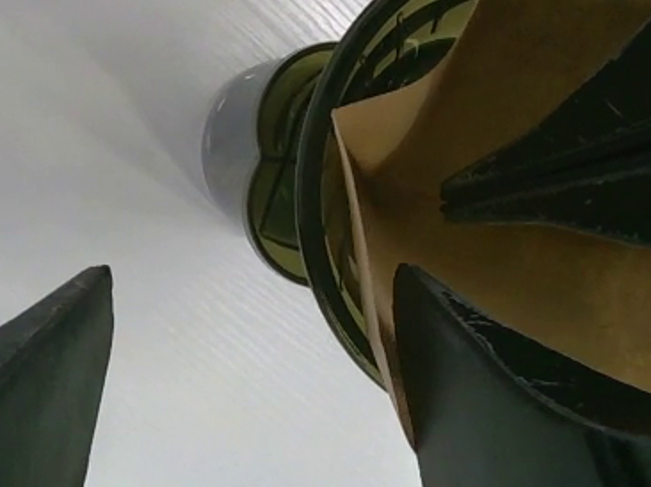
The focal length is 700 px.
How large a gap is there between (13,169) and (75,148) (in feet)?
0.098

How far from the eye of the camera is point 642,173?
0.118 m

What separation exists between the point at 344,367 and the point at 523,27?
0.823 ft

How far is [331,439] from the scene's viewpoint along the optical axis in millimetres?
380

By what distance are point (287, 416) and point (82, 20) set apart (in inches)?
8.78

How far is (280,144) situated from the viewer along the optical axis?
20.1cm

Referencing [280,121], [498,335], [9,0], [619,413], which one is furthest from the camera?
[9,0]

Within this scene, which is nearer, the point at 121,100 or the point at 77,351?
the point at 77,351

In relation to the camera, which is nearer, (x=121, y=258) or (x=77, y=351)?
(x=77, y=351)

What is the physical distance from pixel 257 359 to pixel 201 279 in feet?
0.169

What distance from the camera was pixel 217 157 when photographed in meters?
0.335

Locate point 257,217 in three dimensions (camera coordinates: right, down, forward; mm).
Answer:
(-22, -8, 215)

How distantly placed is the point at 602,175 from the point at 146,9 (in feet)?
0.814

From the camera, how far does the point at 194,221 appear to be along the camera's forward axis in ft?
1.107

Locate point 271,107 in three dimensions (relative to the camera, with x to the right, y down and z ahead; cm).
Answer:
(-1.6, -4.0, 20.3)

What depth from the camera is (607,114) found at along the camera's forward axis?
12.4 centimetres

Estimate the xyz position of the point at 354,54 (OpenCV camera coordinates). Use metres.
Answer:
(0.007, -0.043, 0.157)

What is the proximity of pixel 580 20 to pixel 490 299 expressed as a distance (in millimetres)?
65

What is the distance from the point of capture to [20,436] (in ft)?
0.296

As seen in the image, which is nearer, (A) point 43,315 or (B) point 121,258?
(A) point 43,315

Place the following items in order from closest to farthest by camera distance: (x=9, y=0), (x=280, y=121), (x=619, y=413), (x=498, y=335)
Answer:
(x=619, y=413)
(x=498, y=335)
(x=280, y=121)
(x=9, y=0)

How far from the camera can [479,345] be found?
101mm

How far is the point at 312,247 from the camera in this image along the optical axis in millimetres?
161
